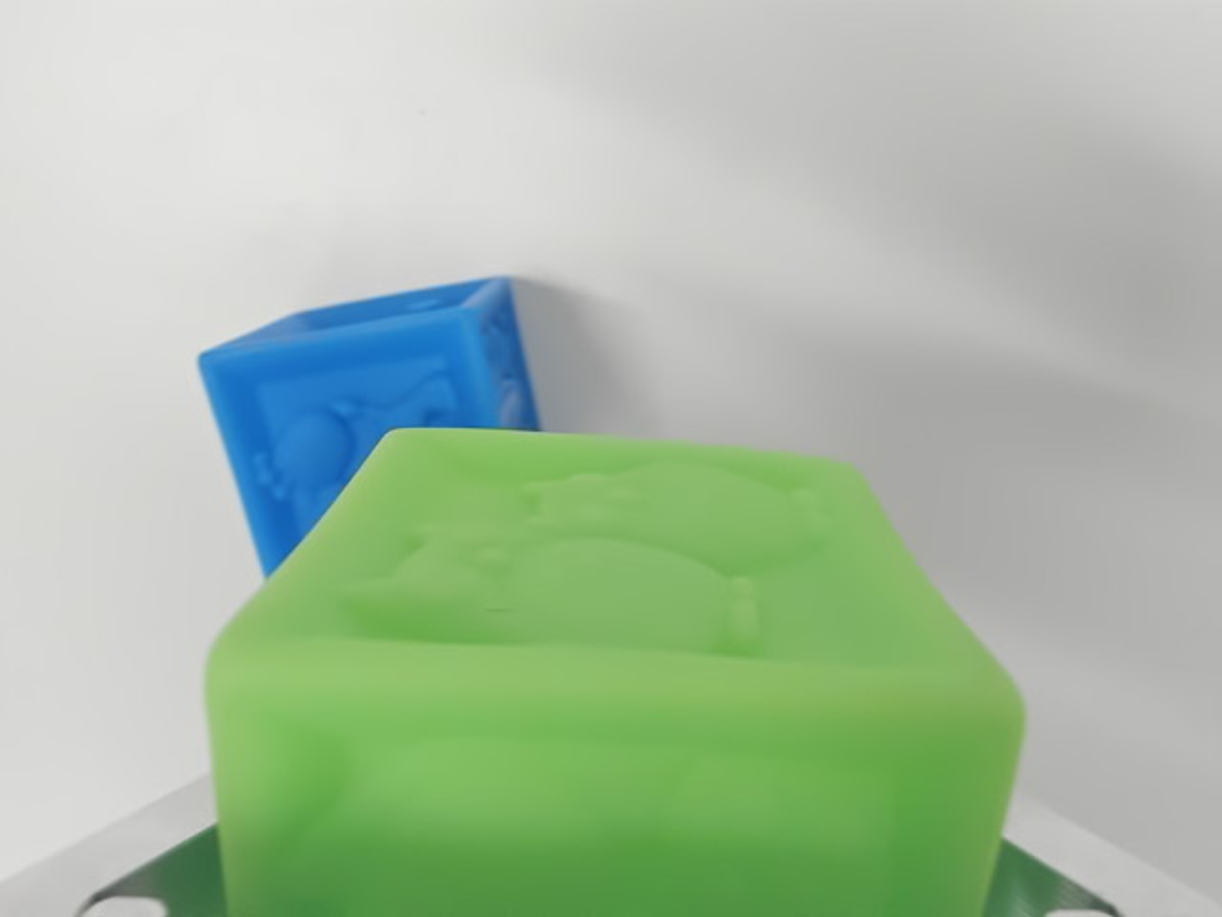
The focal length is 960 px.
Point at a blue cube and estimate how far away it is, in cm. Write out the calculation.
Pixel: (308, 390)
Opposite edges: (230, 459), (526, 367)
Size in the image = √((526 − 230)² + (459 − 367)²) = 310 px
True size ≈ 6.6 cm
Depth = focal length × true size / size in the image = 960 × 6.6 / 310 = 20.4 cm
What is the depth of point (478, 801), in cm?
7.0
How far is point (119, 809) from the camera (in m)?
0.270
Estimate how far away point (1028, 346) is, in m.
0.231
